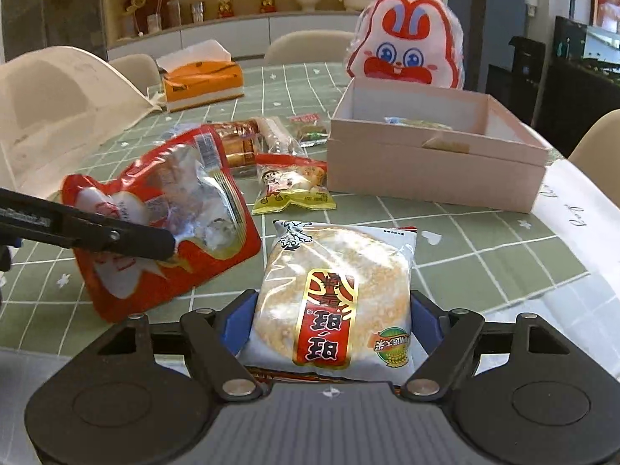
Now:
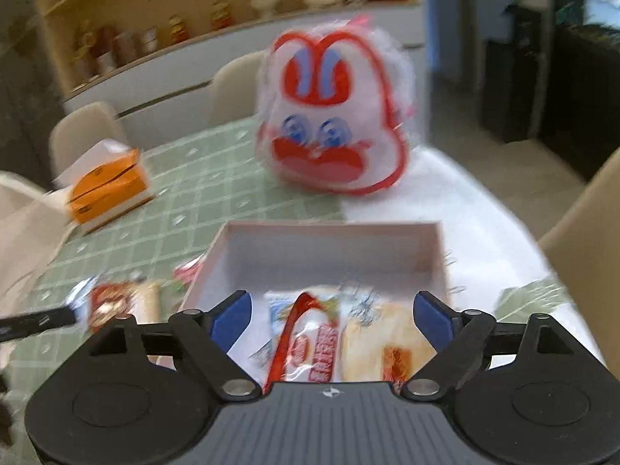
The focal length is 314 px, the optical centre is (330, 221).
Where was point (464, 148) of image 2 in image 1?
hidden
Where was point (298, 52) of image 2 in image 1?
[396, 6]
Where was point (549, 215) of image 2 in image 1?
hidden
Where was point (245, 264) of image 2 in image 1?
[361, 109]
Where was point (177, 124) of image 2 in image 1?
hidden
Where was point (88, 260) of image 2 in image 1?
[180, 122]
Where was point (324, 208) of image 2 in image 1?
hidden
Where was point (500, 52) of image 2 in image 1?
[501, 78]
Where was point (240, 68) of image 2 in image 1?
[298, 38]
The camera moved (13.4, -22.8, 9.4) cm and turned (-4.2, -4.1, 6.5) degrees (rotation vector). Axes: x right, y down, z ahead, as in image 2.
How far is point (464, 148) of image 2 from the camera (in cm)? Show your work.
In image 1: hidden, so can't triangulate
Estimated depth ≈ 191.7 cm
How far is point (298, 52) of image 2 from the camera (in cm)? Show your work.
In image 1: (396, 6)
Lens distortion: too large to triangulate
Estimated depth ≈ 30.6 cm
